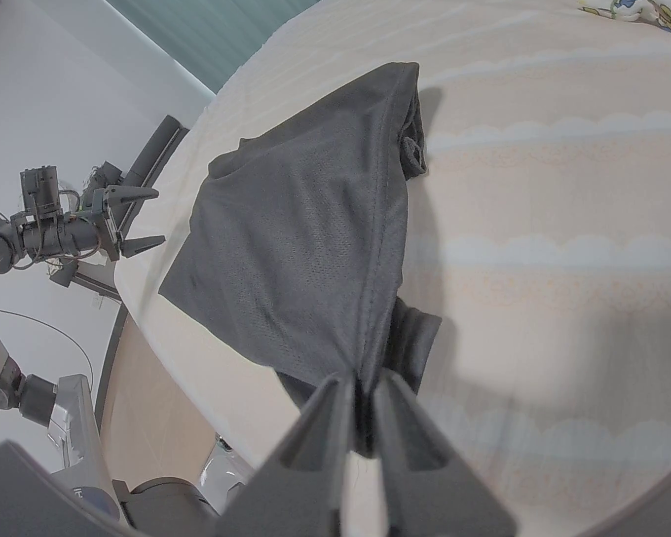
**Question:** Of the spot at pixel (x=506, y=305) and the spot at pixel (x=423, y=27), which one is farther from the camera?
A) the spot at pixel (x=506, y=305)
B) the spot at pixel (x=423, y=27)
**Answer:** B

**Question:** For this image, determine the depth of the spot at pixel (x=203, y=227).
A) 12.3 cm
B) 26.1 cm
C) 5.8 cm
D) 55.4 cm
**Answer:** B

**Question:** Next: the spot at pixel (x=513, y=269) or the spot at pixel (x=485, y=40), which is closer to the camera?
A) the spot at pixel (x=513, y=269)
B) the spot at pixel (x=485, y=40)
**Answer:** A

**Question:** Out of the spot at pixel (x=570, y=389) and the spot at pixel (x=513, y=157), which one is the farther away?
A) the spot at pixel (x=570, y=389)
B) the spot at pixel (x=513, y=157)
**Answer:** B

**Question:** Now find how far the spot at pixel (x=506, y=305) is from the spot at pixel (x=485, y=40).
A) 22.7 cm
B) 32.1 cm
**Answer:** A

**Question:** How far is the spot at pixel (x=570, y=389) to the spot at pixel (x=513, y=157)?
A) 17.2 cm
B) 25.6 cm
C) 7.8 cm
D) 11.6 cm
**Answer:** D

